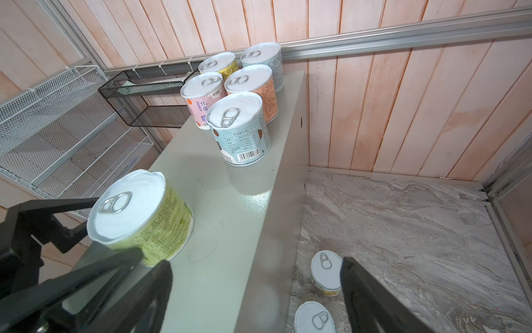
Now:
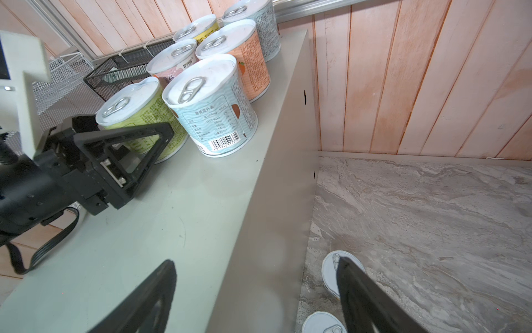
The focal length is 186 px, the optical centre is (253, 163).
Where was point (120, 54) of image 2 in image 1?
[134, 69]
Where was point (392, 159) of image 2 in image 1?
[368, 176]
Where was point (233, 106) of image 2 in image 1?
[258, 130]
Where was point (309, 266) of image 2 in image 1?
[299, 266]
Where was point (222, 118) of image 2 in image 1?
[251, 138]
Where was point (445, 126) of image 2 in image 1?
[408, 151]
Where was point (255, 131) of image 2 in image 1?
[269, 148]
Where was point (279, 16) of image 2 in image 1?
[282, 56]
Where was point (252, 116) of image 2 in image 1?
[268, 137]
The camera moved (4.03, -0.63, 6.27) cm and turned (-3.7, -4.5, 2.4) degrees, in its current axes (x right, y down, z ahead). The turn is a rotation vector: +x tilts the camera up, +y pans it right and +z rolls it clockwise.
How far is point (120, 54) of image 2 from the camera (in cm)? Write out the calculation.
Match in image 1: (134, 69)
Lens distortion: small, but non-square pixels can throw off triangulation
Depth by eye ≈ 54.3 cm
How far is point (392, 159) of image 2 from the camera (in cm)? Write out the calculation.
Match in image 1: (368, 176)
Lens distortion: small
With the camera's turn undone = (368, 176) rotated by (3.7, 4.5, -2.4) degrees = (389, 159)
Disparity in x = 389 − 392 = -3 px, too small to triangulate
Depth by eye ≈ 50.1 cm
